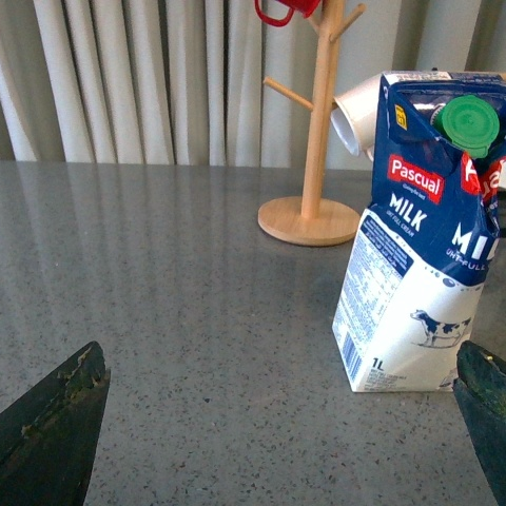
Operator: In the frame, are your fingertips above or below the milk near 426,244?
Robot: below
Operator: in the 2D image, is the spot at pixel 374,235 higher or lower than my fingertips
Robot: higher
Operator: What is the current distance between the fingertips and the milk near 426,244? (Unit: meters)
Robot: 0.164 m
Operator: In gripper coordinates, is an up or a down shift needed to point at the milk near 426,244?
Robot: down
